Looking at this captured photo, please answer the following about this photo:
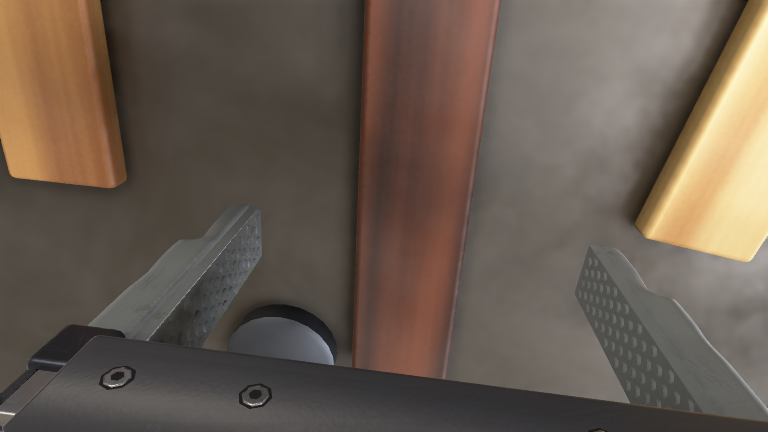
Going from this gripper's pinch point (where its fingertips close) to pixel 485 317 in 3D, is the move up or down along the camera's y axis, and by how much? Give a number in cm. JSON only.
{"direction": "down", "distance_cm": 4.0}

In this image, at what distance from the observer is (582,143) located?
20.1 cm

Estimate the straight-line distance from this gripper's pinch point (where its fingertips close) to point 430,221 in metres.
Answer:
0.05

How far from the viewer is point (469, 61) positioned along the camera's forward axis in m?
0.18

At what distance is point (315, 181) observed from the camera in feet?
0.71

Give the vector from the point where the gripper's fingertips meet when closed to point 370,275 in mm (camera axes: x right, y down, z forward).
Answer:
(-19, 16, 58)

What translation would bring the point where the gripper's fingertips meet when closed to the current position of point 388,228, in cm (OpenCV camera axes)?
(-1.0, -0.6, 4.7)

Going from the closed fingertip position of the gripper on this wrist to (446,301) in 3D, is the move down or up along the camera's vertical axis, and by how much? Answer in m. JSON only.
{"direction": "down", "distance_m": 0.029}

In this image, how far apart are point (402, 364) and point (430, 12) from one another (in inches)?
6.55

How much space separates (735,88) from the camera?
0.575ft

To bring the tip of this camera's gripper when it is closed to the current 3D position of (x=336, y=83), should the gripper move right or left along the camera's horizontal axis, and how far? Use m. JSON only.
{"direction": "left", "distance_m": 0.032}

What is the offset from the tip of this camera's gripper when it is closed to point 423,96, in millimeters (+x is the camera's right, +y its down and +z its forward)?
(3, -59, 22)

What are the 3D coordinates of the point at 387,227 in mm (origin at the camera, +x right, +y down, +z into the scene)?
(2, 5, 210)

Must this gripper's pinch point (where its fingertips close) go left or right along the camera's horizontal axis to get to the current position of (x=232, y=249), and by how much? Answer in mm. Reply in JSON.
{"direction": "left", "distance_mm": 57}

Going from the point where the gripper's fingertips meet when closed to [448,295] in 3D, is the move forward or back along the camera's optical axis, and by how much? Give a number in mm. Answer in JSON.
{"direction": "forward", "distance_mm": 59}

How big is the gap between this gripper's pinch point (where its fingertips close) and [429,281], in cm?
6.1

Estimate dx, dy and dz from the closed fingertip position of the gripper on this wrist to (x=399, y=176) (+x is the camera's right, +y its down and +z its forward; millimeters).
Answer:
(-6, -29, 36)

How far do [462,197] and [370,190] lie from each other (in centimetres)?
4.0

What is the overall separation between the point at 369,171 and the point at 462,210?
0.143ft

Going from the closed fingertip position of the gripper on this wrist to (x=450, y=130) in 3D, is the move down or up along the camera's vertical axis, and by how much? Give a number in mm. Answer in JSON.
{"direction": "up", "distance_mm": 46}
